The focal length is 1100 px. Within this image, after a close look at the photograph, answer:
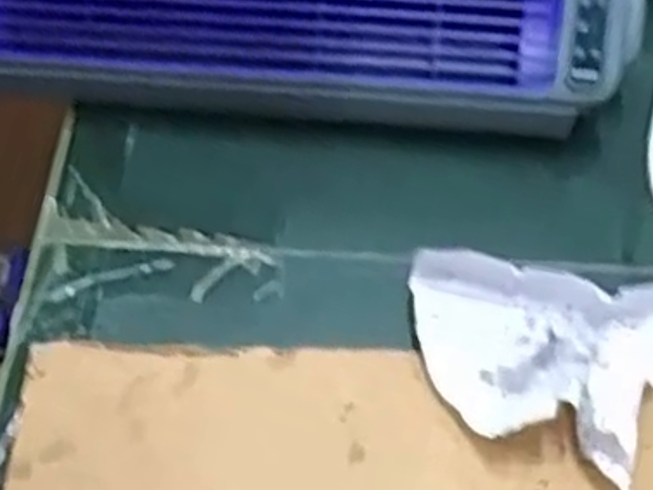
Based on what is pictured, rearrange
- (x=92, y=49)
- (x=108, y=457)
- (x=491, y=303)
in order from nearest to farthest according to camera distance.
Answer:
(x=108, y=457) → (x=491, y=303) → (x=92, y=49)

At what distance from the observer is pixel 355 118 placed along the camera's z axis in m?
0.478

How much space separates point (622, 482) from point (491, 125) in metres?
0.170

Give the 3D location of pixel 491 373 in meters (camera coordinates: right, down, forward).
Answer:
(0.060, 0.047, 0.402)

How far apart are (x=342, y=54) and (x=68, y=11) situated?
0.382 ft

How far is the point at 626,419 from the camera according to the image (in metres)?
0.389

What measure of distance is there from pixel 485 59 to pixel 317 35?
0.231 ft

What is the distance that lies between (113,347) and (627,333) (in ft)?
0.630

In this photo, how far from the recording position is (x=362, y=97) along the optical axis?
46.8 cm

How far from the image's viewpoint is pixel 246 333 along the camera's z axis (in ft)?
1.368

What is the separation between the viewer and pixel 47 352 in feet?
1.316

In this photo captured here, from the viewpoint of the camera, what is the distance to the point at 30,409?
15.25 inches

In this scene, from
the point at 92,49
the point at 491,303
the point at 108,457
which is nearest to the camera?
the point at 108,457

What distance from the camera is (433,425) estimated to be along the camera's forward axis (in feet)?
1.292

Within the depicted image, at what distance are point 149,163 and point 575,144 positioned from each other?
0.611 ft

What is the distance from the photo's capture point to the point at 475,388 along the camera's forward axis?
0.401 m

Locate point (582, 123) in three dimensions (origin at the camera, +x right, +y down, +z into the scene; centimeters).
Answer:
(11.2, -5.3, 48.9)

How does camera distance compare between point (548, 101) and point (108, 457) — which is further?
point (548, 101)

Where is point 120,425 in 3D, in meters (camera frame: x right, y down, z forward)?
(-0.074, 0.064, 0.388)

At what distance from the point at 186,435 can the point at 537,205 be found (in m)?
0.185

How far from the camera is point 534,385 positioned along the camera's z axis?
0.398 metres

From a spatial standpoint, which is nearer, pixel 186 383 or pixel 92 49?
pixel 186 383
